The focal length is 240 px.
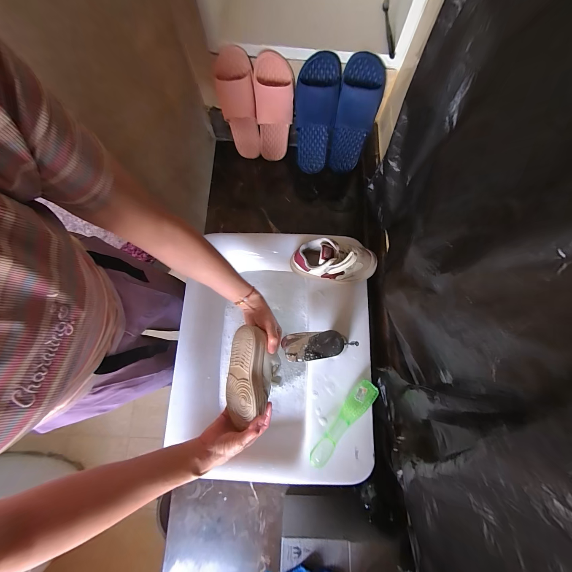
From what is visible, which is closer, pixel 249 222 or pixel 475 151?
pixel 475 151

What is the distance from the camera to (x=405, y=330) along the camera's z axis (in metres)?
0.393

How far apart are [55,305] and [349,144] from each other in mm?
771

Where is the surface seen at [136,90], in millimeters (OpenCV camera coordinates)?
(-358, -466, 584)

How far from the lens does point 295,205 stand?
770 millimetres

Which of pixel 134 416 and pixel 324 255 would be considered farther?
pixel 134 416

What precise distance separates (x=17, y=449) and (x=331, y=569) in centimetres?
150.2

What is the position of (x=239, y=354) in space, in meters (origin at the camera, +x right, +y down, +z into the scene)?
(-0.091, 0.133, 0.478)

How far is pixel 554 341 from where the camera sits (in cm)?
15.3

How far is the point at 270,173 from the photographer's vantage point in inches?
30.75

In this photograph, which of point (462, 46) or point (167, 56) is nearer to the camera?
point (462, 46)

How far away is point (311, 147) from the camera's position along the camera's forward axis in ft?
2.428

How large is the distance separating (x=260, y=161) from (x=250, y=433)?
744mm

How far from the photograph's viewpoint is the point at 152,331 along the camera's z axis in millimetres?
770

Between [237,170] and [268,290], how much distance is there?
41.3 cm

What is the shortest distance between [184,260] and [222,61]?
0.534 meters

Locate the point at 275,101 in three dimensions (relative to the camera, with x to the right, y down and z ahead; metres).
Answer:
(-0.027, -0.470, 0.621)

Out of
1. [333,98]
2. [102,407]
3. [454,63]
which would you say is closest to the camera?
[454,63]

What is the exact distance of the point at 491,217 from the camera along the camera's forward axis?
0.221 meters

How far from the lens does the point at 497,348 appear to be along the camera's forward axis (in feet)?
0.644

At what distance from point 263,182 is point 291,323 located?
45.7 centimetres

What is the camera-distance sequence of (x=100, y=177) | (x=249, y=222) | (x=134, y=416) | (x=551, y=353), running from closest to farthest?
(x=551, y=353) < (x=100, y=177) < (x=249, y=222) < (x=134, y=416)

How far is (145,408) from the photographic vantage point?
1.223m
